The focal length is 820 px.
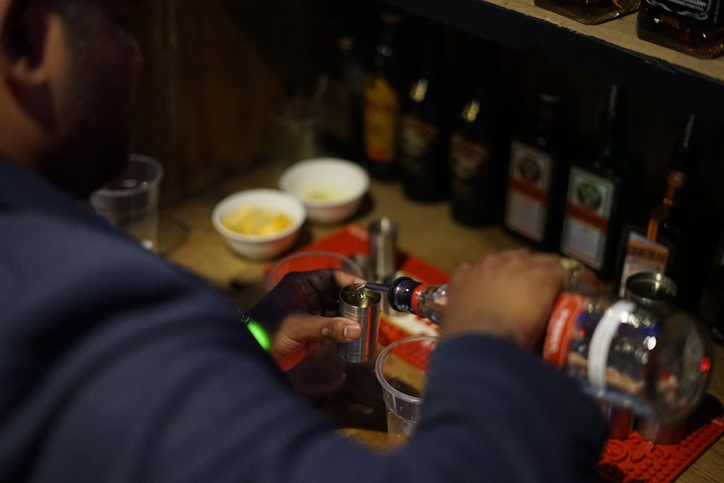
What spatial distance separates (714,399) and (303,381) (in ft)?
1.71

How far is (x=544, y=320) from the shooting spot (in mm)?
681

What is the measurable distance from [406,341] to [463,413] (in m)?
0.44

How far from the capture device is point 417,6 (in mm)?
993

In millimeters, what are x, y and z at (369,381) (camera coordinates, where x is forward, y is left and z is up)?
(1061, -10, -180)

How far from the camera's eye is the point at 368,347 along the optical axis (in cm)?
92

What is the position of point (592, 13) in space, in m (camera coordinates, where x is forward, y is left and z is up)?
(0.85, -0.24, 0.23)

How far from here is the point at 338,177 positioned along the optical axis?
4.89 feet

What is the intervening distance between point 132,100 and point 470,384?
39 cm

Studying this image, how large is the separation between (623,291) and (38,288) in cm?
74

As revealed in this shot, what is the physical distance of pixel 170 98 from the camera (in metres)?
1.38

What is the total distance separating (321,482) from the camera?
56 centimetres

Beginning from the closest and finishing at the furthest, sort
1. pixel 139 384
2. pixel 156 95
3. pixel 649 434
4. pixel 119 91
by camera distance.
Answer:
pixel 139 384
pixel 119 91
pixel 649 434
pixel 156 95

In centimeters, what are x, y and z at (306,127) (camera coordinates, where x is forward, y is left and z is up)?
(152, 10, 21)

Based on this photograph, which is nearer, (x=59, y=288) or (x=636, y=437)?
(x=59, y=288)

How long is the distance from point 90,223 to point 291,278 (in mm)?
364

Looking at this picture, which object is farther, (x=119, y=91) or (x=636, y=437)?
(x=636, y=437)

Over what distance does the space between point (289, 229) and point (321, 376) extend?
0.32 meters

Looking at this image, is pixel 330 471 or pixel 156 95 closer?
pixel 330 471

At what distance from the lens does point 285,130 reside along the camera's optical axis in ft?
5.01

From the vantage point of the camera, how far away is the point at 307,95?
160 centimetres

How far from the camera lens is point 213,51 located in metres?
1.40

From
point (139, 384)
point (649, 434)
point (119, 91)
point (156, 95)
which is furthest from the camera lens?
point (156, 95)
